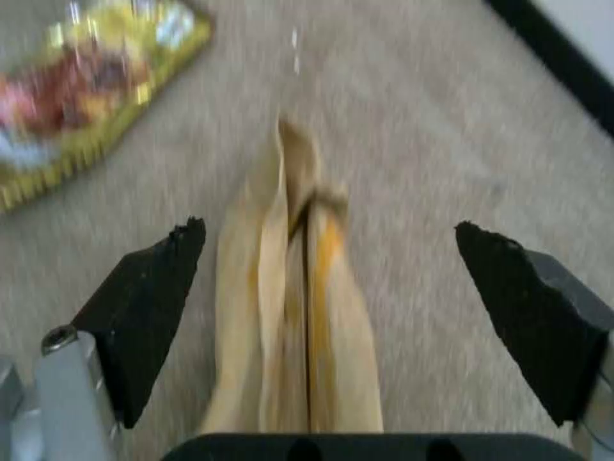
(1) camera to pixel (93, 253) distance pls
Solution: 6.9 inches.
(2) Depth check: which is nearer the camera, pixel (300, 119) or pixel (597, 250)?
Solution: Pixel (300, 119).
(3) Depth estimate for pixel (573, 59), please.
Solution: 21.6 inches.
